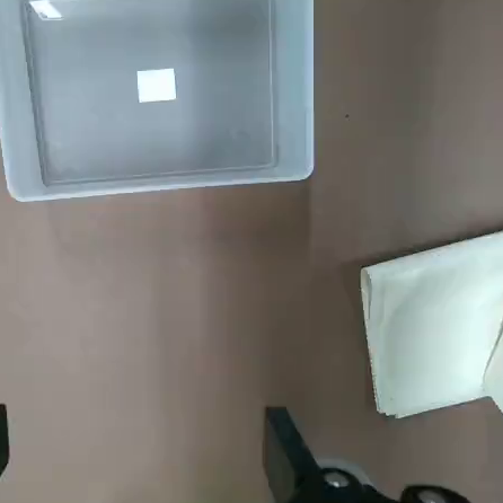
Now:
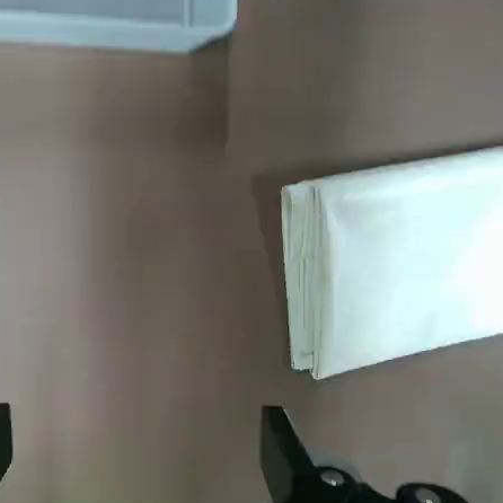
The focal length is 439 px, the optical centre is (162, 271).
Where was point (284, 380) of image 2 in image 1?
[373, 422]
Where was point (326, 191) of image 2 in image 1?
[400, 270]
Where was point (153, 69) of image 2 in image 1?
[252, 193]
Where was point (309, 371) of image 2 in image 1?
[394, 415]
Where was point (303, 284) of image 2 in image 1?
[385, 345]
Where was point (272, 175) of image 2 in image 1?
[355, 261]
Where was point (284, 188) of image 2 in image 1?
[363, 270]
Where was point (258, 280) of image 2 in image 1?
[345, 342]
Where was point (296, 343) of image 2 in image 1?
[381, 391]
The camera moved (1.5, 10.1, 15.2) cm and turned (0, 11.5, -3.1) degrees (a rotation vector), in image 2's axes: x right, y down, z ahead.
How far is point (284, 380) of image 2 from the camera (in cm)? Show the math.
In image 1: (373, 422)
Lens distortion: small
Corrected for the turn = (373, 422) rotated by (0, -11.5, 3.1) degrees = (265, 420)
Shift in y = 420 - 380 = 40 px
Pixels from centre = 420 - 271 = 149 px
Depth = (focal length × move down - pixels from centre × move ahead) / shift = (439 × 10.1 - 149 × 15.2) / 40 = (4433.9 - 2264.8) / 40 = 2169.1 / 40 = 54.2 cm
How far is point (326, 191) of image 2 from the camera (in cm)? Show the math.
In image 1: (400, 270)
Lens distortion: small
Corrected for the turn = (400, 270) rotated by (0, -11.5, 3.1) degrees = (296, 280)
Shift in y = 280 - 191 = 89 px
Pixels from centre = 280 - 271 = 9 px
Depth = (focal length × move down - pixels from centre × move ahead) / shift = (439 × 10.1 - 9 × 15.2) / 89 = (4433.9 - 136.8) / 89 = 4297.1 / 89 = 48.3 cm
